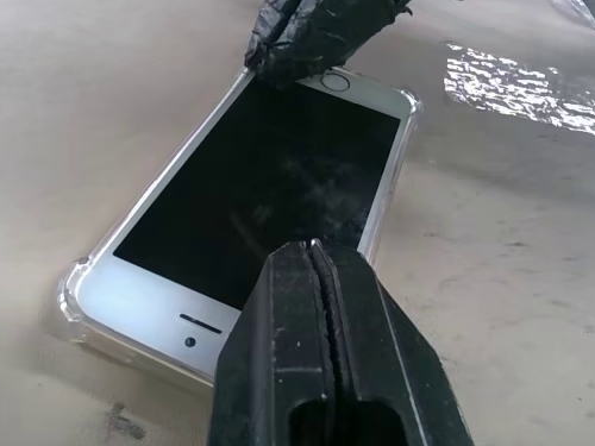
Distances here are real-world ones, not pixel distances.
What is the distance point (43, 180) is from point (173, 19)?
3.64 inches

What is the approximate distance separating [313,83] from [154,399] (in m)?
0.114

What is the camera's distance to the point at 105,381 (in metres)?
0.089

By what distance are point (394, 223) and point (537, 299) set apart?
42 millimetres

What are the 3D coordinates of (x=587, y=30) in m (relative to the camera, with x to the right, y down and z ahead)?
(0.149, -0.099, 0.253)

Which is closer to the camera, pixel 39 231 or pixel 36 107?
pixel 39 231

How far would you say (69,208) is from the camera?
4.49 inches

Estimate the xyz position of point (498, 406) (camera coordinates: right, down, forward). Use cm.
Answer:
(4.4, 4.0, 10.4)

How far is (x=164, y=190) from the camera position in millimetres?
120

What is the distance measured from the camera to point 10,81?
138 mm

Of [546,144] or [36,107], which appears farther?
[546,144]

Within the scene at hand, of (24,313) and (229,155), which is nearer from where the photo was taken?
(24,313)

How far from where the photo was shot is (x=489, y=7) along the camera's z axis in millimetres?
248

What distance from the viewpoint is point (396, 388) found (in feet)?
0.191

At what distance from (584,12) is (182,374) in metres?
0.292

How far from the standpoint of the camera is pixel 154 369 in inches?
3.64

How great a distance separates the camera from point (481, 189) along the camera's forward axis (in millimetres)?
151
